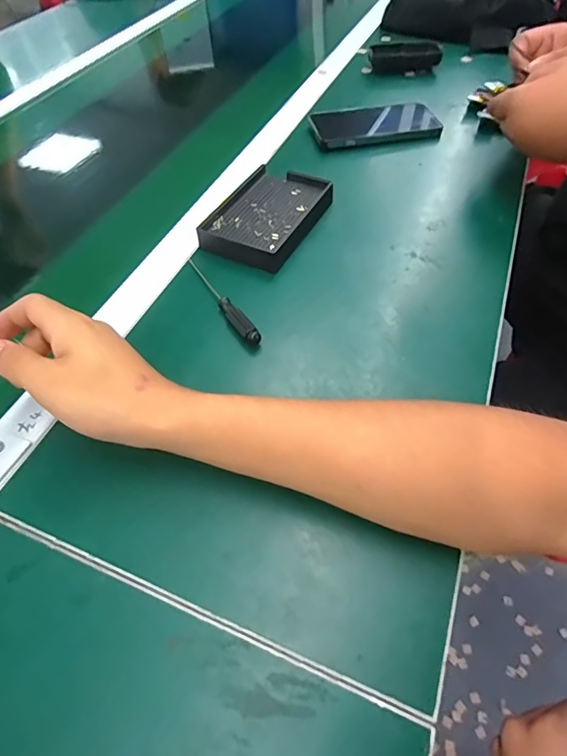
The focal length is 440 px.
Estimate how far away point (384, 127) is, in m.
0.573
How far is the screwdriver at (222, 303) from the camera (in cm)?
40.1
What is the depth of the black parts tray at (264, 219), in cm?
46.4
